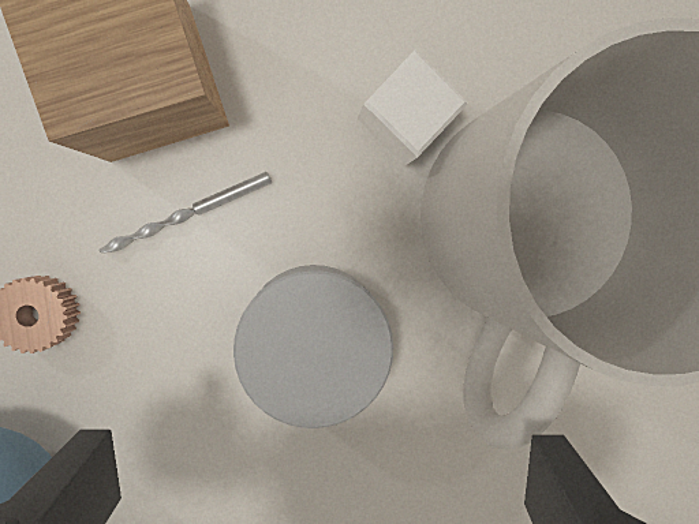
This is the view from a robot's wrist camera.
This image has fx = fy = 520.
<question>i need the depth for the cube seen at [115, 73]
Measure in centimetres.</question>
<answer>15.5 centimeters.</answer>
<question>how far away is the cylinder seen at [313, 347] from the camera in this shot
Measure in centimetres.</question>
<answer>18.1 centimeters.</answer>
<question>Where along the depth axis is the gear seen at [23, 319], counting from the camera, in centimetres?</question>
<answer>19.7 centimeters.</answer>
<question>Estimate how far from the lens the point at [557, 97] is. Measure in centimetres.</question>
<answer>19.0 centimeters.</answer>
<question>From this vantage point, how far off is the block seen at [411, 108], in centimetres?</question>
<answer>18.3 centimeters.</answer>
<question>Looking at this photo, what's the depth of the point at [329, 205], in centimetres?</question>
<answer>21.0 centimeters.</answer>
